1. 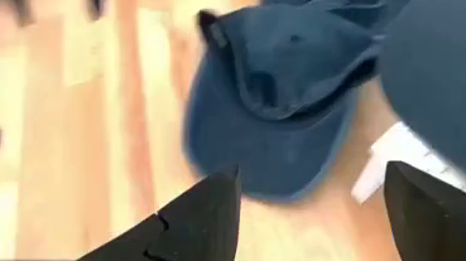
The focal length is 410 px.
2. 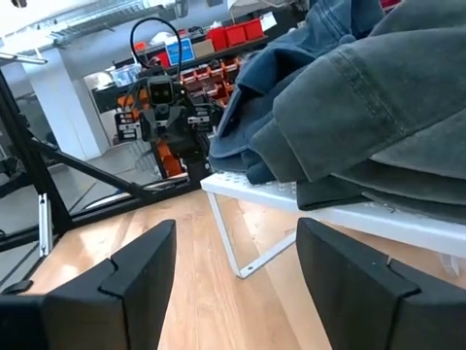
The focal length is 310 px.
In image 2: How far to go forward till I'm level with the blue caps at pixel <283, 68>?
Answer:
About 20.4 cm.
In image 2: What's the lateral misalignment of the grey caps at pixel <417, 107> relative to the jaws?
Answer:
9.8 cm right.
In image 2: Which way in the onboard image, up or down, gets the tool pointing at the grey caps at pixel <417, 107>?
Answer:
Up.
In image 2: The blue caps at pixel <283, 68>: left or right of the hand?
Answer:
Right.
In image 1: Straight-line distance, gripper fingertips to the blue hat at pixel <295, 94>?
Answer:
About 33.5 cm.
